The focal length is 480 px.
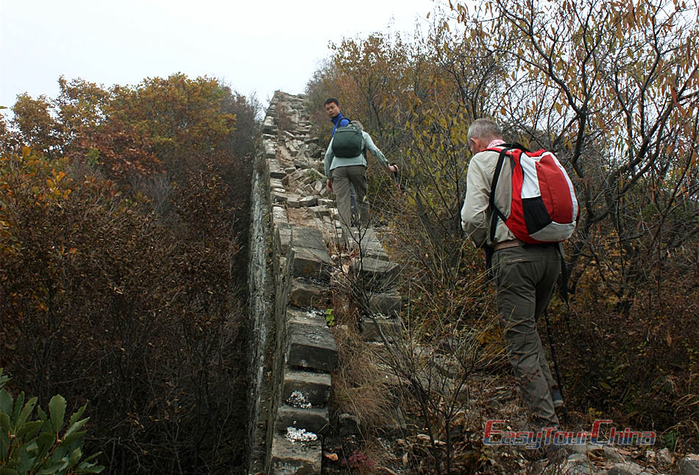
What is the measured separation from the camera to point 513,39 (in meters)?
4.97

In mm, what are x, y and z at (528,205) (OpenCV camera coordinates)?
(1044, -189, 2773)

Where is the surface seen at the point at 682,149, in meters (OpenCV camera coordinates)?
(2.53, -0.66, 3.61)

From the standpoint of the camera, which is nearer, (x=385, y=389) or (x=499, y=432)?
(x=499, y=432)

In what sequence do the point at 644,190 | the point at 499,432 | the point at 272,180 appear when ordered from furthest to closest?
the point at 272,180, the point at 644,190, the point at 499,432

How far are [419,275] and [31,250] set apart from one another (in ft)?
12.0

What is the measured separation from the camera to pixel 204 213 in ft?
26.0

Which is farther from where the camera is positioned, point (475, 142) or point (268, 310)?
point (268, 310)

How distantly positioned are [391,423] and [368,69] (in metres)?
9.65

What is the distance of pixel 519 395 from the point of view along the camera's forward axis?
9.20 ft

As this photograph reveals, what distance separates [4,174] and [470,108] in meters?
5.47

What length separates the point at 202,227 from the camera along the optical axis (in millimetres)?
7789

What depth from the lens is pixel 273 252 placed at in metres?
6.10

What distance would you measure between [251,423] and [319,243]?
2.21 metres

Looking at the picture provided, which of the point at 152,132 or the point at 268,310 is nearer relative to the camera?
the point at 268,310

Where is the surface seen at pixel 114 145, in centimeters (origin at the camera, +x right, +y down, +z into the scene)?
(-626, -245, 1266)

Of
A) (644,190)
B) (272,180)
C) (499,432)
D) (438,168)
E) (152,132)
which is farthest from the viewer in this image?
(152,132)

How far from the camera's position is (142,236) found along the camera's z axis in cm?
498

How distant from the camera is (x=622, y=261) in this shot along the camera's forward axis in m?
3.99

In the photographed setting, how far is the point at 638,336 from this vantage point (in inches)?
130

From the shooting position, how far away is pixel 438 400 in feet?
8.52

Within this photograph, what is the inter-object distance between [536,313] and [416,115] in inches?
143

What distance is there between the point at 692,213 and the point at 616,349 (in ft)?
4.92
